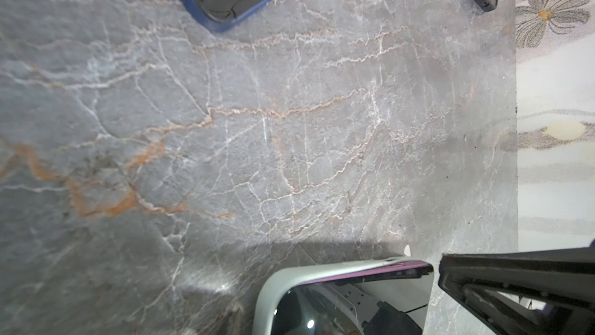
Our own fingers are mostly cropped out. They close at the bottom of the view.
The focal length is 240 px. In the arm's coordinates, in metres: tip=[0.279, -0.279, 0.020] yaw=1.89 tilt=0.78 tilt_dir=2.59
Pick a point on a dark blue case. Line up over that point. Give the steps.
Dark blue case: at (194, 6)
Where the gripper would land: (272, 325)
Error right in the image ≈ -0.028 m
Error up in the image ≈ 0.109 m
Image right, in the arm's axes = (cos(yaw), sin(yaw)) = (cos(1.89), sin(1.89)) = (-0.314, 0.949)
Image up, in the arm's axes = (-sin(yaw), cos(yaw)) = (-0.949, -0.314)
Move = error right · image right + error up · image up = -0.028 · (-0.314, 0.949) + 0.109 · (-0.949, -0.314) = (-0.095, -0.061) m
Target = tip + move = (0.279, -0.279) + (-0.095, -0.061) = (0.184, -0.340) m
Distance to move = √((-0.095)² + (-0.061)²) = 0.113 m
Lined up already (within 0.02 m)? 0.113 ≥ 0.02, so no
